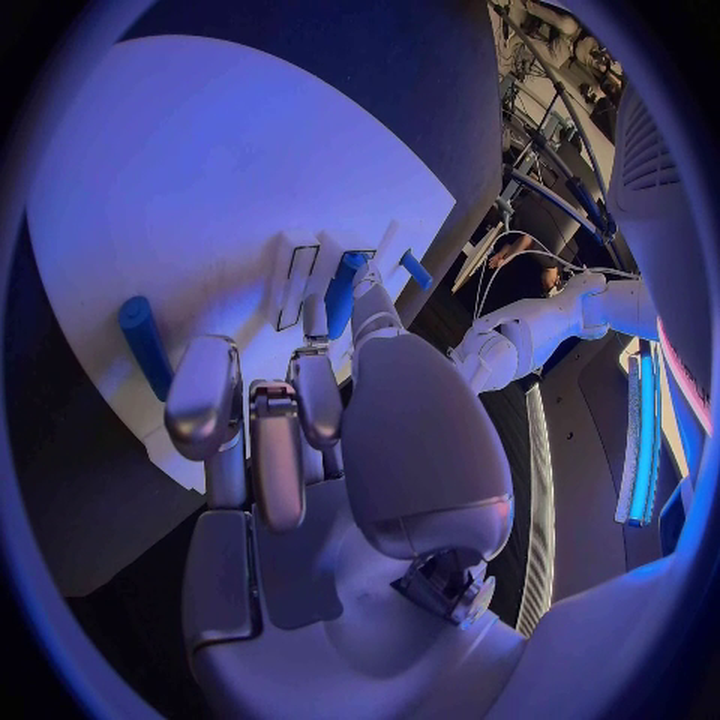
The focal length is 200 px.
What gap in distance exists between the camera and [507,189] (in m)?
0.796

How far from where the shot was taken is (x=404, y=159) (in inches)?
4.68

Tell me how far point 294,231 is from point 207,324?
2.50 inches

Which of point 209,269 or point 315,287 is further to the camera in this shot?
point 315,287

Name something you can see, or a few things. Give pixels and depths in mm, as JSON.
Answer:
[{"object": "board", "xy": [195, 197], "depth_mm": 52}, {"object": "blue bar", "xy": [344, 293], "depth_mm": 135}]

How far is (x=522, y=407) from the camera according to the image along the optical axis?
2.113m

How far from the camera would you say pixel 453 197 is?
232mm

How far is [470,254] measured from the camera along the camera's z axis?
4.300 ft

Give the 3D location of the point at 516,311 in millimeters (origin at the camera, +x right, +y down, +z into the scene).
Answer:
(296, -70, 294)

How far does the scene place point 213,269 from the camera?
0.255ft

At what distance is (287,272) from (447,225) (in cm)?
31.4

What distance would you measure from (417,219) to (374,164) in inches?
4.42

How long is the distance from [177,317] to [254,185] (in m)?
0.061

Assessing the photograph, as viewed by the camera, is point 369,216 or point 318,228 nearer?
point 318,228

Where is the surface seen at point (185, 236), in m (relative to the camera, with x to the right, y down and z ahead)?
(-0.067, -0.039, 0.058)

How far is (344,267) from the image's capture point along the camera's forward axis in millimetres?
123

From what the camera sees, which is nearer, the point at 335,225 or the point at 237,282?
the point at 237,282

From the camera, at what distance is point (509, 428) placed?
1.638m
